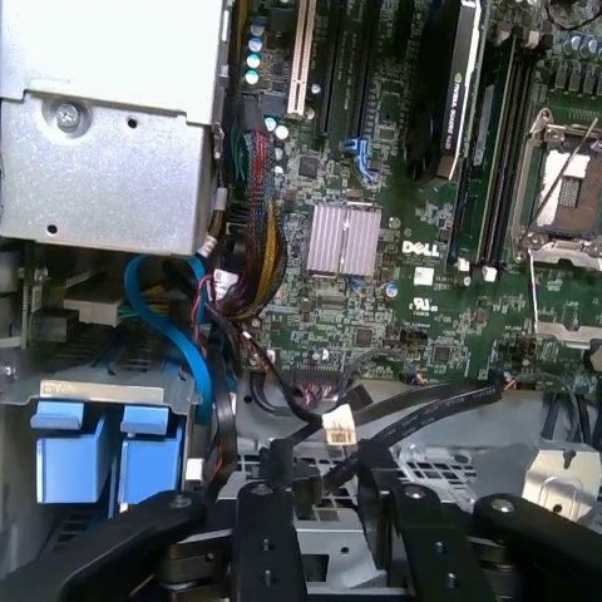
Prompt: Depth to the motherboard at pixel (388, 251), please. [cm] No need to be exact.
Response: 32 cm.

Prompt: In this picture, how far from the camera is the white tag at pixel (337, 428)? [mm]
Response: 215 mm.

